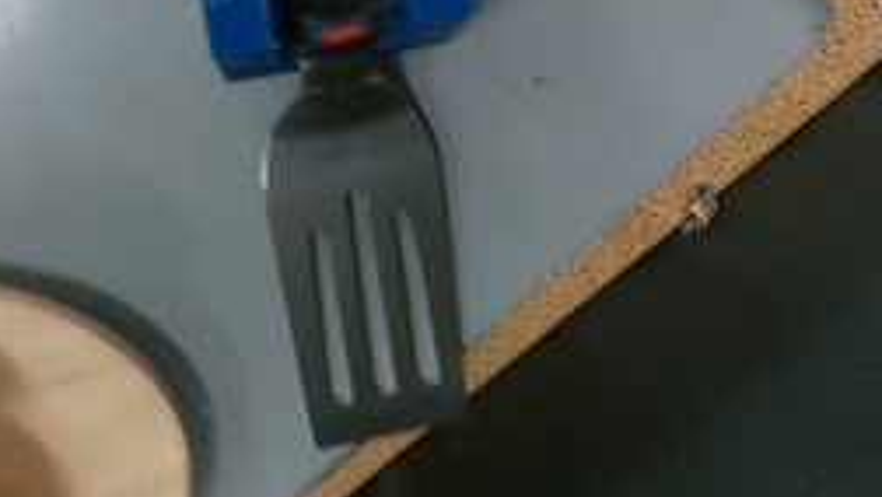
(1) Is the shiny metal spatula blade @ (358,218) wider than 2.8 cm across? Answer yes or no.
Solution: Yes.
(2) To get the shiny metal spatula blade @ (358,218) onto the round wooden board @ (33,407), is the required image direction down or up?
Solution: Down.
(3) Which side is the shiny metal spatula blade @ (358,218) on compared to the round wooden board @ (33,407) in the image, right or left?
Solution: Right.
